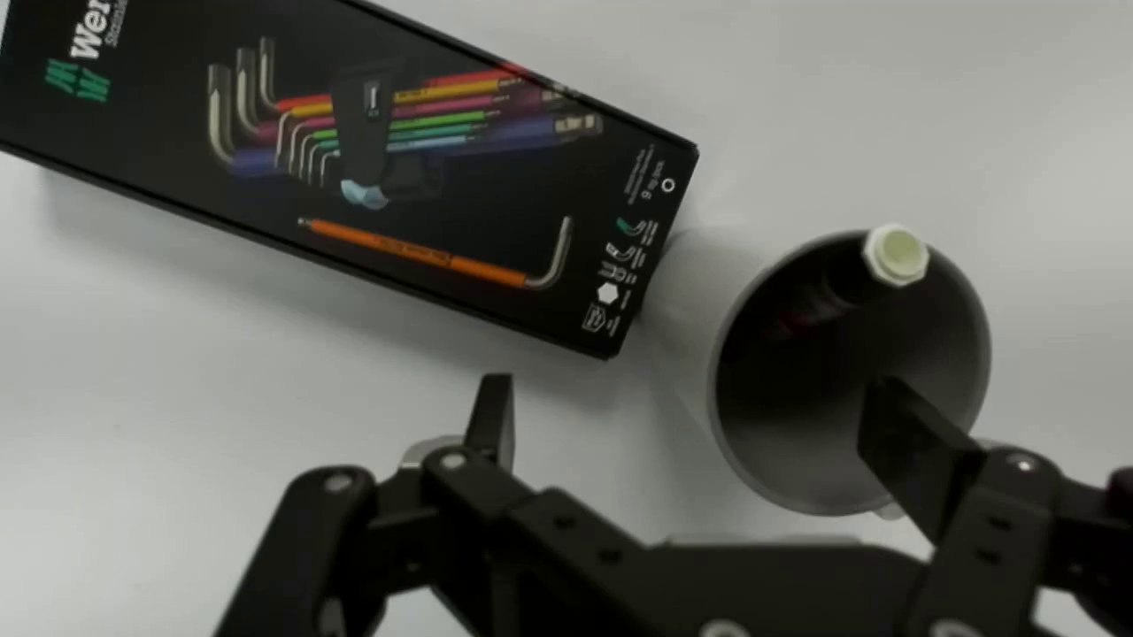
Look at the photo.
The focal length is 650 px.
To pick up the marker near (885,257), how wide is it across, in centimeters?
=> 1.5 centimeters
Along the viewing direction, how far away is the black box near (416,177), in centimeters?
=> 24.4 centimeters
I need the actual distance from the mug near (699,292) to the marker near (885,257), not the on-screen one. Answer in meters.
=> 0.059 meters
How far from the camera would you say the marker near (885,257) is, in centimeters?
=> 16.0 centimeters
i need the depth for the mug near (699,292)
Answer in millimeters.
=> 205 millimeters
